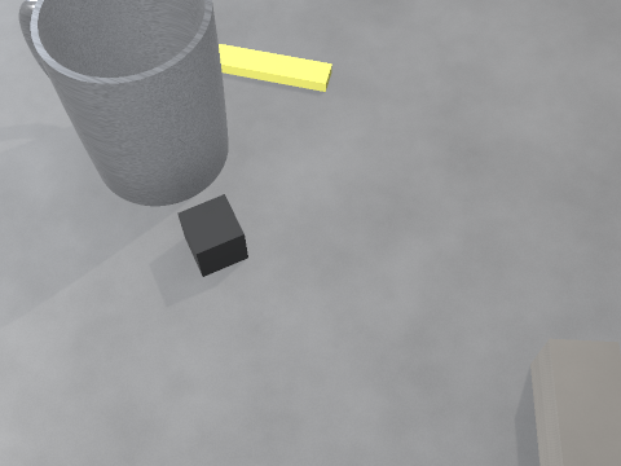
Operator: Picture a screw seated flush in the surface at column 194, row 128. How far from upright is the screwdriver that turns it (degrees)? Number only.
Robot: 88
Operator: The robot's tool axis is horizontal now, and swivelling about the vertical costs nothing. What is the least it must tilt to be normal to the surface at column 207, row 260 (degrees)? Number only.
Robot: 0
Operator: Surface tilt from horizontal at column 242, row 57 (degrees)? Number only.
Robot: 0
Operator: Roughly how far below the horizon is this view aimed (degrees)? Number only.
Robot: 61
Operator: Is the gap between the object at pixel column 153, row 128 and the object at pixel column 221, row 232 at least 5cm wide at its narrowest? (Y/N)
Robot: N
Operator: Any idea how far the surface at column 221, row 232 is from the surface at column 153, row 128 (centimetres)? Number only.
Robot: 7
